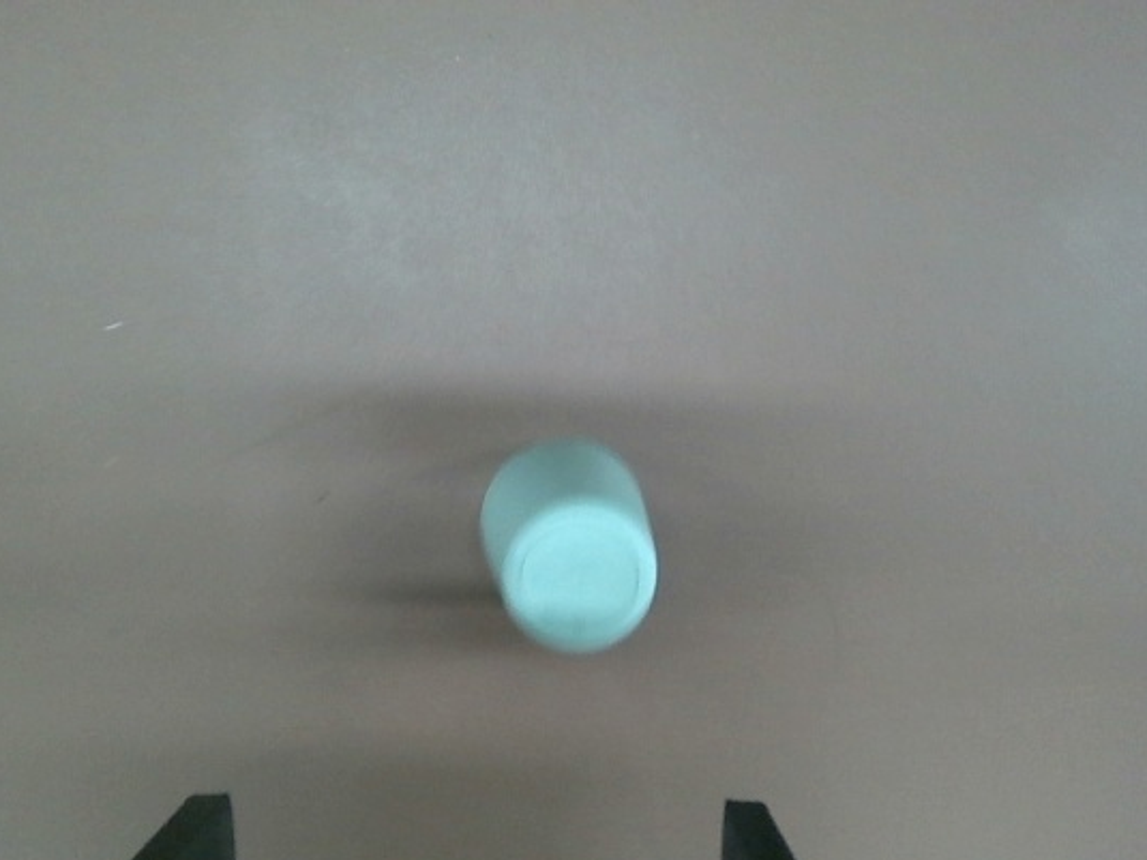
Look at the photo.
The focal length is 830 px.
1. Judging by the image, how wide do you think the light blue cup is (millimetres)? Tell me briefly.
The light blue cup: about 59 millimetres.
